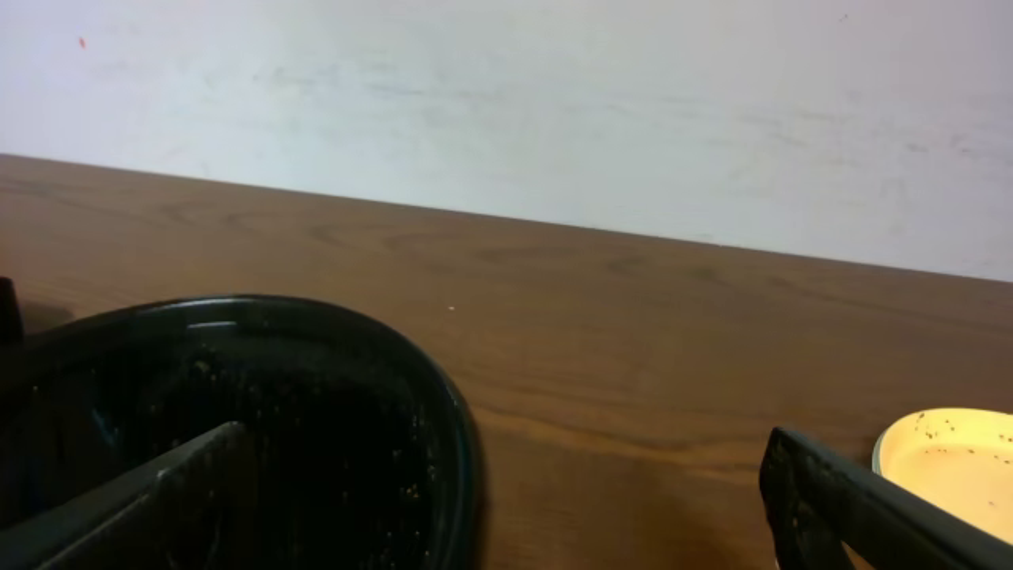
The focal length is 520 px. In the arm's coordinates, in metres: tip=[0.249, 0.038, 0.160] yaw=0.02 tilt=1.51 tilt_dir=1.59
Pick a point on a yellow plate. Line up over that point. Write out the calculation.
Yellow plate: pixel (944, 450)
Going straight down, the gripper lands: below the image
Error right in the image ≈ 0.273 m
Error up in the image ≈ 0.164 m
Image right, in the arm's axes = (cos(yaw), sin(yaw)) = (cos(0.02), sin(0.02)) = (1.000, 0.020)
Image up, in the arm's axes = (-sin(yaw), cos(yaw)) = (-0.020, 1.000)
Move = error right × image right + error up × image up = 0.273 × (1.000, 0.020) + 0.164 × (-0.020, 1.000) = (0.270, 0.169) m
New position = tip + move = (0.249, 0.038) + (0.270, 0.169) = (0.519, 0.207) m
Distance to move = √(0.270² + 0.169²) = 0.319 m
Lined up already (within 0.02 m)? 0.319 ≥ 0.02, so no
